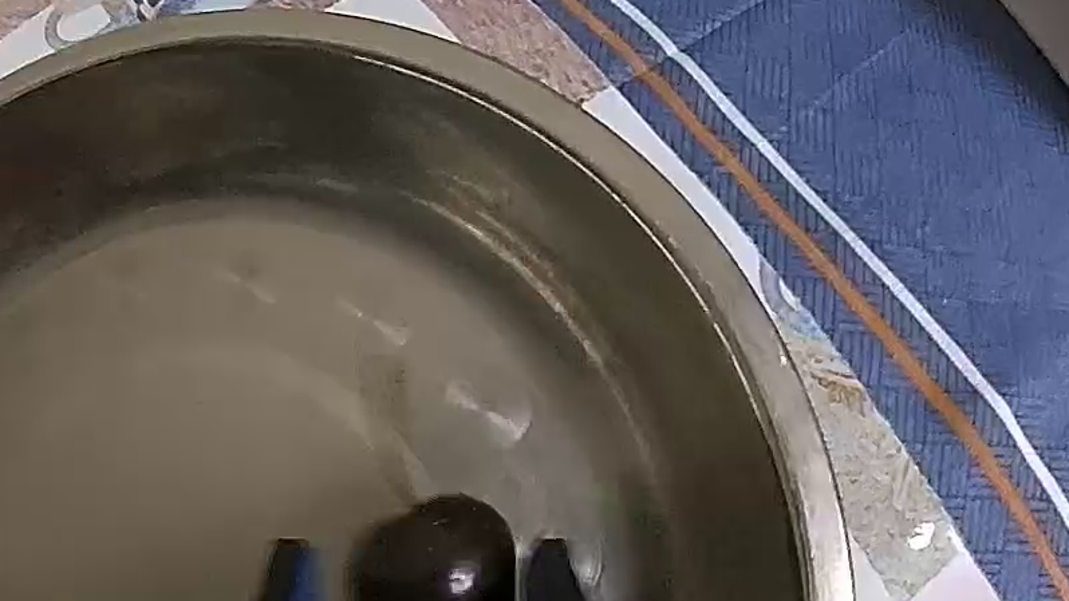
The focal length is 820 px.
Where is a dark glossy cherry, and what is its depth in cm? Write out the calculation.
Position in the image: (434, 596)
Edges: (348, 582), (517, 582)
Apparent span = 517 - 348 = 169 px
Physical span ~ 2.5 cm
Depth = focal length * physical span / apparent span = 820 * 2.5 / 169 = 12.1 cm
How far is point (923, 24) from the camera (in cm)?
16.8
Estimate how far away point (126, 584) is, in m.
0.157
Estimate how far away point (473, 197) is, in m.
0.154
